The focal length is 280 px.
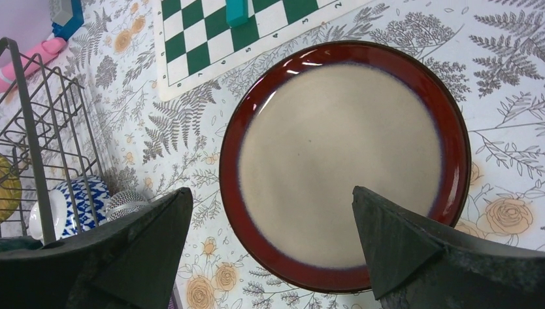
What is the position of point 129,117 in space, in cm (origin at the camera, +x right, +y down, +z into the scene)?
(-21.6, -5.6, 42.5)

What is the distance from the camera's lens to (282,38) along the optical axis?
321 millimetres

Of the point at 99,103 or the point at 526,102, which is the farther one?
the point at 99,103

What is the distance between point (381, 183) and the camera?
0.724 ft

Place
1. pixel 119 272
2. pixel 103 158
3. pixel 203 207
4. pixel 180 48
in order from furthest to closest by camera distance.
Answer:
pixel 103 158
pixel 180 48
pixel 203 207
pixel 119 272

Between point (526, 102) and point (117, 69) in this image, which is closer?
point (526, 102)

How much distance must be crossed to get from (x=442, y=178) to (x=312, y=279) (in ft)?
0.40

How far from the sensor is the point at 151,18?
441mm

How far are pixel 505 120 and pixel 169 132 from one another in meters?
0.36

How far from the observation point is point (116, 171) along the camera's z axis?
0.42 m

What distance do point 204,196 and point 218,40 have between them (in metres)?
0.20

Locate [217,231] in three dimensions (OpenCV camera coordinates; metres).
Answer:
(-0.062, 0.087, 0.318)

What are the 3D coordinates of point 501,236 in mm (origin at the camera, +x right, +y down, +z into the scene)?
(168, 60, 204)

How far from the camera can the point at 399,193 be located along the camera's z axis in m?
0.21

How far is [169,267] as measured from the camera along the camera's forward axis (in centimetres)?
11.6

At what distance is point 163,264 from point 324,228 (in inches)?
6.01

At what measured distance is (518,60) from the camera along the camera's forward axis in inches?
8.57

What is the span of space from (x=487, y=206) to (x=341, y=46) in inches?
6.69

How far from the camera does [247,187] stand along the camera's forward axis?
0.27m

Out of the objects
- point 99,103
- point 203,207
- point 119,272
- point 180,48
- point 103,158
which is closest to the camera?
point 119,272

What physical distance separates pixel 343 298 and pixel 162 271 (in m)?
0.19

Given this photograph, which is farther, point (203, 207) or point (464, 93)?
point (203, 207)

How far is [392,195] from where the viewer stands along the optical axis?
0.21m
